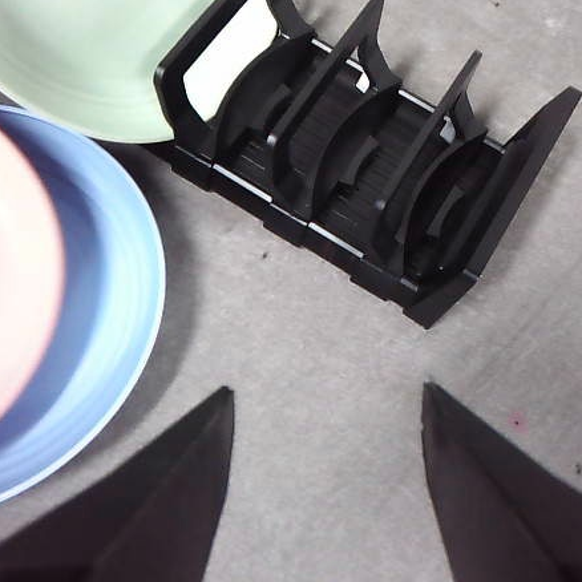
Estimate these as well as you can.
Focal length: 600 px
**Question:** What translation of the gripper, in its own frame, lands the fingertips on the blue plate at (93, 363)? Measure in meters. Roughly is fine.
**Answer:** Go 0.11 meters left, 0.08 meters down and 0.15 meters forward.

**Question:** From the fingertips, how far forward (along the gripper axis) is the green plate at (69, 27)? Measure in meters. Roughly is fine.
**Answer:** Approx. 0.21 meters.

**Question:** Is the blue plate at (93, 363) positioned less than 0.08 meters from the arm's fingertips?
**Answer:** no

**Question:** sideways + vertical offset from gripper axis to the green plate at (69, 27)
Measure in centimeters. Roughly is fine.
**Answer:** It's 12 centimeters left and 7 centimeters up.

